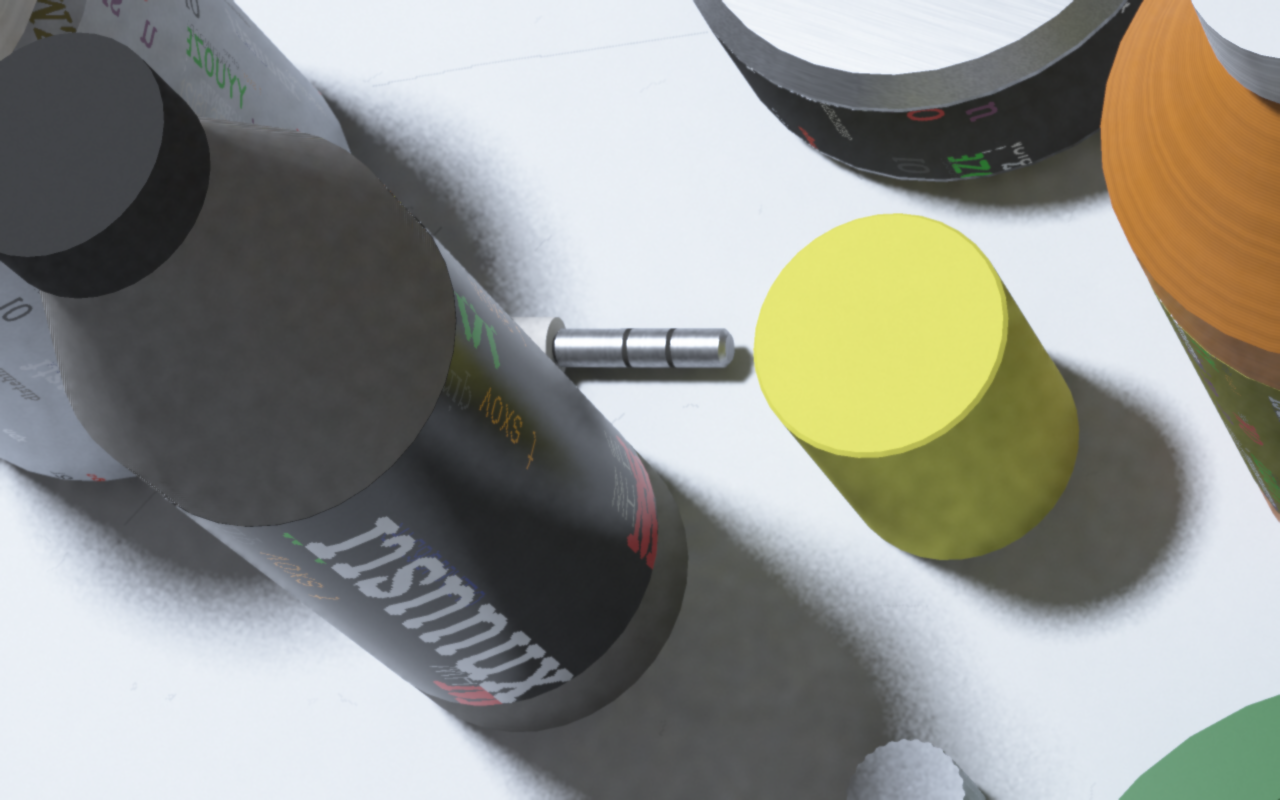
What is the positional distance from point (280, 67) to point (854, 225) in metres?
0.12

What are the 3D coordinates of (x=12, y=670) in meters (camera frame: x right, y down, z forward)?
(-0.106, 0.046, 0.613)

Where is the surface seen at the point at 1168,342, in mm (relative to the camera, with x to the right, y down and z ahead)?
(82, -9, 564)

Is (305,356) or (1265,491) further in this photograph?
(1265,491)

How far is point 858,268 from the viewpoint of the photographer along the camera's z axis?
1.751 ft

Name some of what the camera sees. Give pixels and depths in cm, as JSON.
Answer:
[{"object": "cylinder", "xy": [917, 385], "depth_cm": 52.4}]

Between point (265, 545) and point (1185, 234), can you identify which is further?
point (265, 545)

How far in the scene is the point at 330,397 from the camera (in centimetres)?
47.0

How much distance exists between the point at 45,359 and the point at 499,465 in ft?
0.31

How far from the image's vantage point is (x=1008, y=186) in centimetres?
58.4

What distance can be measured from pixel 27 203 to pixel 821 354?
13.7 cm

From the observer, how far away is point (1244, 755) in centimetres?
51.1

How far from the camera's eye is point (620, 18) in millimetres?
620

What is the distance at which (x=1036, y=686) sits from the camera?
551 mm

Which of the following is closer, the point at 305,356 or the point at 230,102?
the point at 305,356

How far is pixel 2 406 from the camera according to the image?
583mm

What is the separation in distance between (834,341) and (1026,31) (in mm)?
60

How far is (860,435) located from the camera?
0.52 meters
